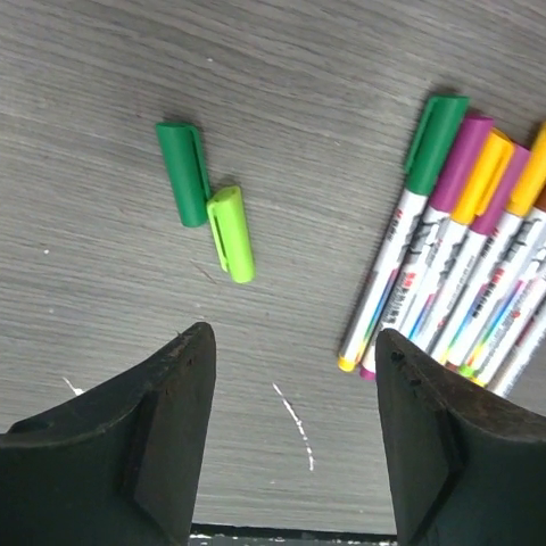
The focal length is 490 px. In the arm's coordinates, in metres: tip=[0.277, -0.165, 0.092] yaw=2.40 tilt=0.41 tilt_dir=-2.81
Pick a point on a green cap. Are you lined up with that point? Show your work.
Green cap: pixel (179, 135)
Where the gripper would land: (259, 231)
Offset right in the picture ~ -0.028 m
Offset up in the picture ~ 0.046 m
Picture right, in the arm's axes = (cos(yaw), sin(yaw)) = (cos(2.40), sin(2.40)) = (-0.737, 0.675)
Picture up, in the arm's axes = (-sin(yaw), cos(yaw)) = (-0.675, -0.737)
Move = offset right * picture right + offset up * picture up = -0.028 * (-0.737, 0.675) + 0.046 * (-0.675, -0.737) = (-0.010, -0.053) m
New position = tip + move = (0.277, -0.165) + (-0.010, -0.053) = (0.267, -0.218) m
Length of the move = sqrt((-0.010)**2 + (-0.053)**2) = 0.054 m
Lined up (within 0.02 m)? 0.054 >= 0.02, so no
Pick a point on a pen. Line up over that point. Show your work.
Pen: pixel (444, 113)
Where the gripper would land: (259, 231)
Offset right in the picture ~ 0.074 m
Offset up in the picture ~ 0.050 m
Picture right, in the arm's axes = (cos(yaw), sin(yaw)) = (cos(2.40), sin(2.40)) = (-0.737, 0.675)
Picture up, in the arm's axes = (-sin(yaw), cos(yaw)) = (-0.675, -0.737)
Move = offset right * picture right + offset up * picture up = 0.074 * (-0.737, 0.675) + 0.050 * (-0.675, -0.737) = (-0.088, 0.013) m
New position = tip + move = (0.277, -0.165) + (-0.088, 0.013) = (0.189, -0.152) m
Length of the move = sqrt((-0.088)**2 + 0.013**2) = 0.089 m
Lined up already (within 0.02 m)? 0.089 >= 0.02, so no
